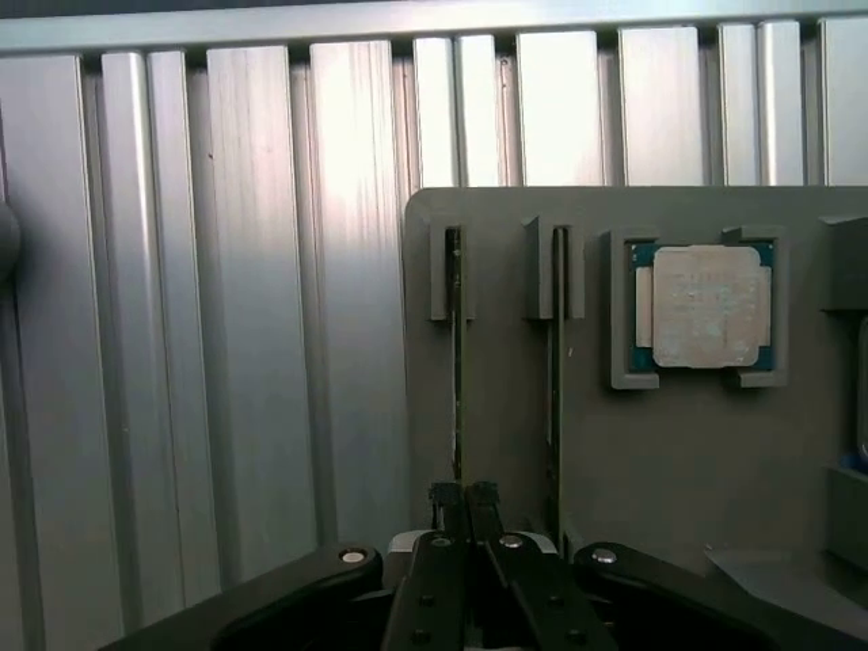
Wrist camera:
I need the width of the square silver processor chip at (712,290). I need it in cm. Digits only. 4.3
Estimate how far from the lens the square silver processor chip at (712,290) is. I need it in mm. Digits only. 187
